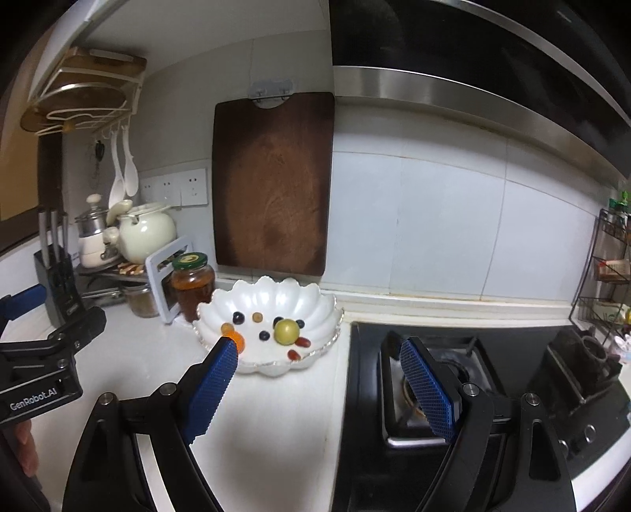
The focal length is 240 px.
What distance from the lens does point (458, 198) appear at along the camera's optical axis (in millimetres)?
445

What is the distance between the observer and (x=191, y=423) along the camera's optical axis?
0.203 ft

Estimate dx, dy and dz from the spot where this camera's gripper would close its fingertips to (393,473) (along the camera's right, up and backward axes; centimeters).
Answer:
(9.1, -21.4, -8.3)

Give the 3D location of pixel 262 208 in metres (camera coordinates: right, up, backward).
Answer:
(-0.118, 0.132, -0.489)

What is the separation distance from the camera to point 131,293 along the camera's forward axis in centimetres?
43.8

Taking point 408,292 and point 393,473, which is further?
point 408,292

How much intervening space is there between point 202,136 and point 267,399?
571mm

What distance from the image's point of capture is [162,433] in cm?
5.0

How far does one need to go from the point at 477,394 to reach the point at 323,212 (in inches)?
17.29

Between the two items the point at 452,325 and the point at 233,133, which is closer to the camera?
the point at 233,133

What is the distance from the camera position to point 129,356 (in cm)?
36.3

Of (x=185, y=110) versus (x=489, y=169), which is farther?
(x=185, y=110)

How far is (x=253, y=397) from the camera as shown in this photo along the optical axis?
0.33 m

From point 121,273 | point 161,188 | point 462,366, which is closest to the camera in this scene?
point 462,366

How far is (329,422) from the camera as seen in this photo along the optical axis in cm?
29.8

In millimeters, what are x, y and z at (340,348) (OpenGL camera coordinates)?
(42, -149, -449)

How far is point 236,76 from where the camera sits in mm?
396

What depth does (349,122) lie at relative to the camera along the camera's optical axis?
0.42 metres

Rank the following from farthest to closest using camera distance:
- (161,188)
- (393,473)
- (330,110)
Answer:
(161,188), (330,110), (393,473)

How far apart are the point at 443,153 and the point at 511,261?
32.3 cm

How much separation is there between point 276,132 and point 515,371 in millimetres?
686

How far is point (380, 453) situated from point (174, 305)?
0.51 m

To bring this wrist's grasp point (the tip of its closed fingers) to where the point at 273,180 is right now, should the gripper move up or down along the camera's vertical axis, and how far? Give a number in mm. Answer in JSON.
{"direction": "up", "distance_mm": 220}

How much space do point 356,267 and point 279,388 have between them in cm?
31.2

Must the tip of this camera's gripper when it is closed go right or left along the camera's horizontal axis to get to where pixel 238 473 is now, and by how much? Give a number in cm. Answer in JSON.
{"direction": "left", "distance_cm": 10.1}

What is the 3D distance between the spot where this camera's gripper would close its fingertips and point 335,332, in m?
0.30

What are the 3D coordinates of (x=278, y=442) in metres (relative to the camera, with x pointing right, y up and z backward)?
(-0.054, -0.230, -0.263)
